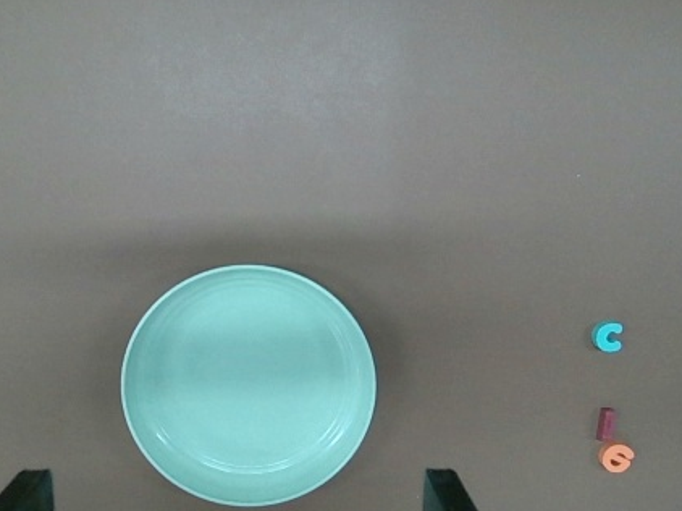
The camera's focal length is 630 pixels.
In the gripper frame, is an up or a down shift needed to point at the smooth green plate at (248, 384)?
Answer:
Down
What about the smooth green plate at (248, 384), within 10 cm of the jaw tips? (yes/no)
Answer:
No
